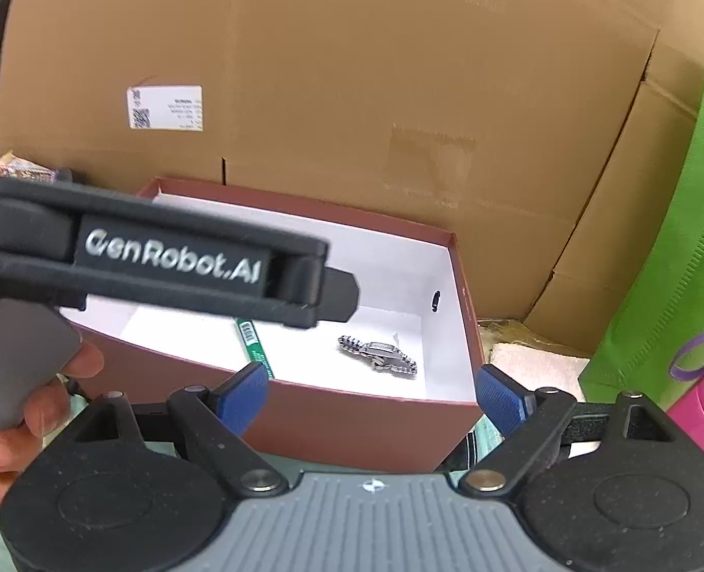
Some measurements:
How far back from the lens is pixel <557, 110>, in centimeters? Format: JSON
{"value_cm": 24.9}
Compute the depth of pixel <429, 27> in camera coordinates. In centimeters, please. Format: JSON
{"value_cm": 22.0}
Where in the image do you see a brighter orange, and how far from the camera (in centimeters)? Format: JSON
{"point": null, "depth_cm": null}
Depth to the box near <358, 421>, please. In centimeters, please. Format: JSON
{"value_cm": 20.3}
